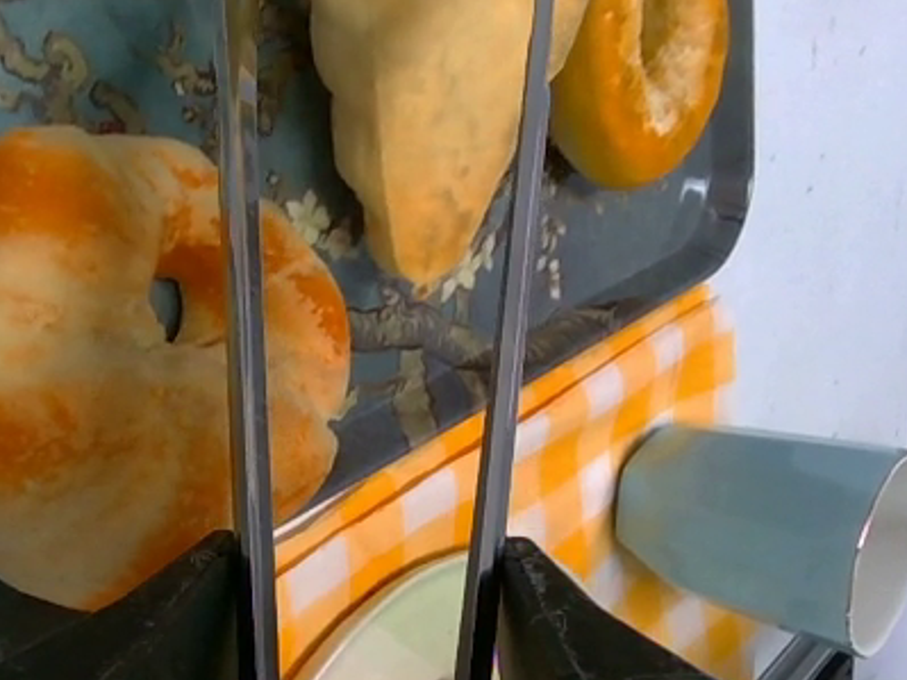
Input: How far must I push the gripper forward so the fingertips line up with the cup at 794,531? Round it.
Output: 0.11 meters
Input: My fingers vs the cup at 794,531: how far apart, left to right? Round it.
Output: Right 0.15 meters
